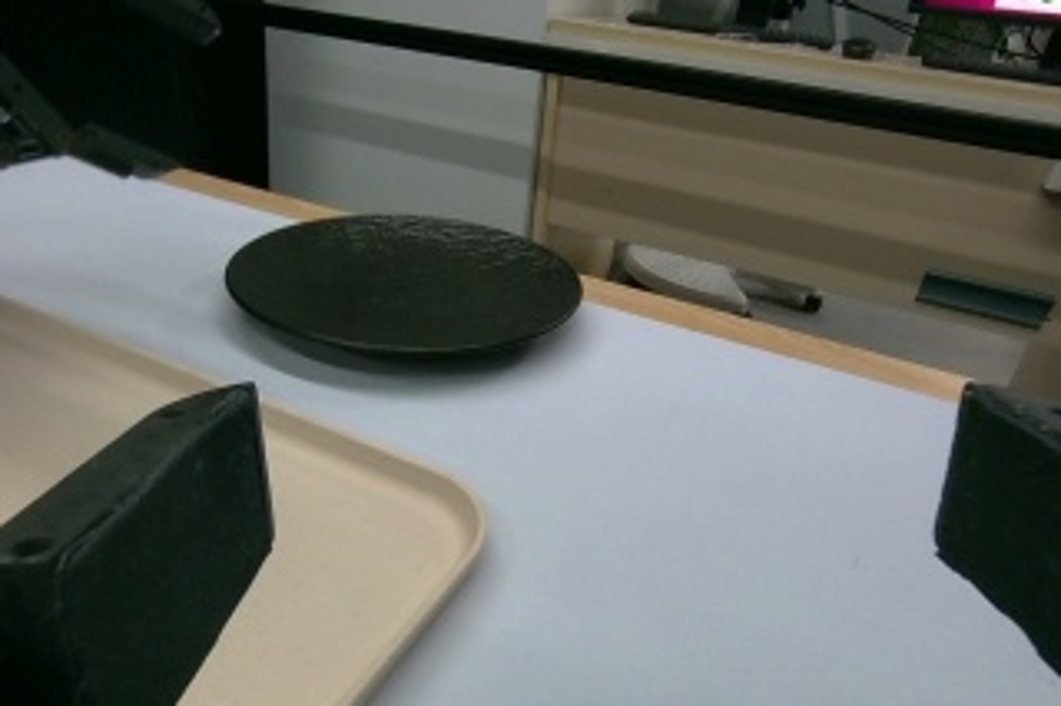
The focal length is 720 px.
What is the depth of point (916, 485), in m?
0.333
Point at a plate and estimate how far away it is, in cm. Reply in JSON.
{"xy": [386, 286], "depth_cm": 44.4}
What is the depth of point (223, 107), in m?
1.516
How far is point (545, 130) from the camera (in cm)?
148.4
